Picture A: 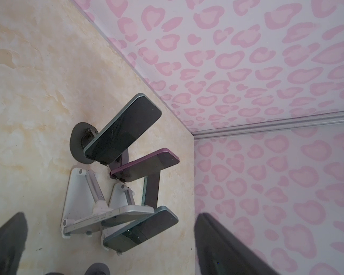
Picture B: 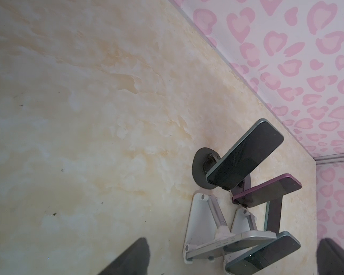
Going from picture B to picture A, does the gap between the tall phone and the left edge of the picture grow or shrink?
shrink
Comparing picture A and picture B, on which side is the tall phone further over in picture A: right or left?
left
